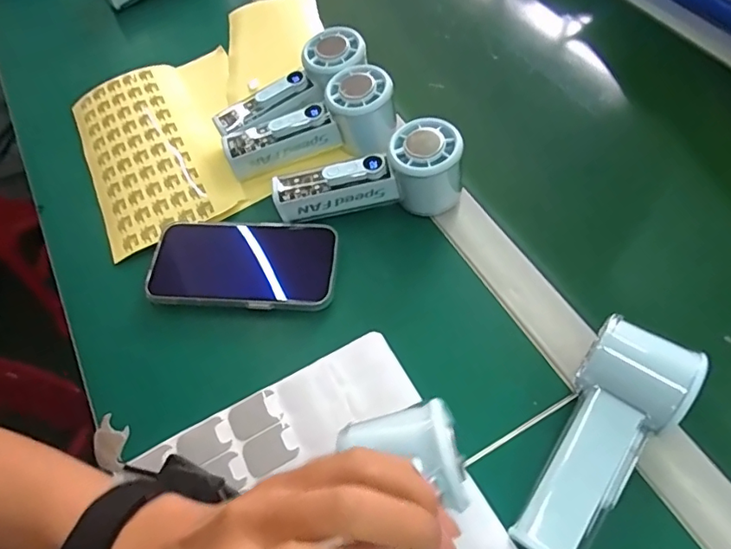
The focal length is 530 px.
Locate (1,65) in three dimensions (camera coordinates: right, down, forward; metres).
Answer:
(-0.512, -0.294, 0.740)

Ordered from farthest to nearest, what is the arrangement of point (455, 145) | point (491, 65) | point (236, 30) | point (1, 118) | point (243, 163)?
1. point (491, 65)
2. point (1, 118)
3. point (236, 30)
4. point (243, 163)
5. point (455, 145)

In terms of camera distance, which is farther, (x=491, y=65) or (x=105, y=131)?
(x=491, y=65)

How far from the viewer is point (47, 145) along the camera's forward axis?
63.8 centimetres

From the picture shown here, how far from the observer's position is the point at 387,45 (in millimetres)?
1288

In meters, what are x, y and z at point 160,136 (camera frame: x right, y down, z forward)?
(-0.196, -0.132, 0.502)

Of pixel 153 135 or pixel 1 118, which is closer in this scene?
pixel 153 135

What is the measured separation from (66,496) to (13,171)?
65.3 centimetres

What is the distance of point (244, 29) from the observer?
59.4cm

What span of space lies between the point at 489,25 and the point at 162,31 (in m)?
0.58

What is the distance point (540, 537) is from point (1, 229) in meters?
1.06

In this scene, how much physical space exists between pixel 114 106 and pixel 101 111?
0.55 inches

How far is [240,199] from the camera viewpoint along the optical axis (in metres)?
0.47

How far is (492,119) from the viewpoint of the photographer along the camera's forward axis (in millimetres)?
1065

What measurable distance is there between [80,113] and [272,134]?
222 millimetres

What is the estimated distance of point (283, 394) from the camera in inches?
14.20

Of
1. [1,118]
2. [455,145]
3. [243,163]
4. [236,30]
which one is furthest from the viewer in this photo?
[1,118]

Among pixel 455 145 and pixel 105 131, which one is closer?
pixel 455 145

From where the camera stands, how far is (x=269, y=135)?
1.494ft

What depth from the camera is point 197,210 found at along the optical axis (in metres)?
0.46

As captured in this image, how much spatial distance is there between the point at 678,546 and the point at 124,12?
0.76 meters

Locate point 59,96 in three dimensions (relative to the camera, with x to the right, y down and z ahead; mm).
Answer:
(-400, -232, 687)

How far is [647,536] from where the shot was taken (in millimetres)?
349
